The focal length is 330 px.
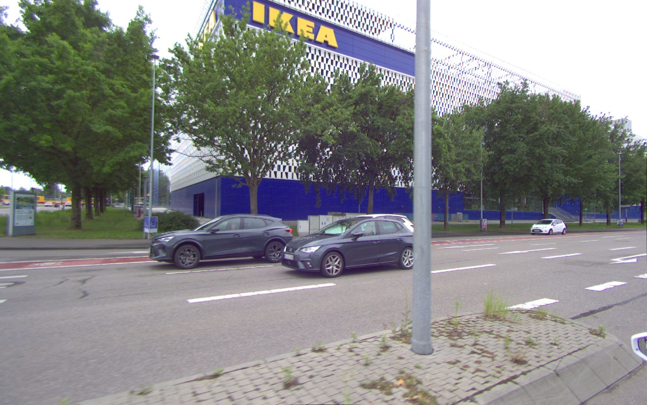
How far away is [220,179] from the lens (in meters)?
35.4

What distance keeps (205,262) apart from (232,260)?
809 millimetres

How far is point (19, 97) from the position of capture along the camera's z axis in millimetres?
18164

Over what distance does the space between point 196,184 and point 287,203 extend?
50.1 feet

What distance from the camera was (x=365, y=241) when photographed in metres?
8.57

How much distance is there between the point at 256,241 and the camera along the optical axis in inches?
411

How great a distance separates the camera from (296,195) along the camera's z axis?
132 ft

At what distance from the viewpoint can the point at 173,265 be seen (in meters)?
9.36

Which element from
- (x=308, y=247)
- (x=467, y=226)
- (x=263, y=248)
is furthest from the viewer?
(x=467, y=226)

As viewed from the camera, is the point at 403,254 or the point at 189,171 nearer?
the point at 403,254

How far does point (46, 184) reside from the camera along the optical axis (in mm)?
41637

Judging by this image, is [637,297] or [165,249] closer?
[637,297]

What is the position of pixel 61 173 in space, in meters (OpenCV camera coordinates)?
(-16.35, -1.83, 20.52)

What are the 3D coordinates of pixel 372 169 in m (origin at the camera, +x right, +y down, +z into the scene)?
(3.97, -2.86, 28.16)

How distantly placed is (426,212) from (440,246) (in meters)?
13.3

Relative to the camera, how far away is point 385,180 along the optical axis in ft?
88.9

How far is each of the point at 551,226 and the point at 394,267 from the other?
29127 millimetres

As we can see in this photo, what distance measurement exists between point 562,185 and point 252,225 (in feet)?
149

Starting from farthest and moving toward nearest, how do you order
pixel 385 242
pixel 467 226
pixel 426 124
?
pixel 467 226, pixel 385 242, pixel 426 124

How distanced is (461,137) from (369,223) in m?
29.0

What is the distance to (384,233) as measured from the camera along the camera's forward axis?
9035 millimetres

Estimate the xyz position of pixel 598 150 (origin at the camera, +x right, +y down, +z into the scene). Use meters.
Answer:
(34.32, -6.59, 41.77)

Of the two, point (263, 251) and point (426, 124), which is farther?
point (263, 251)
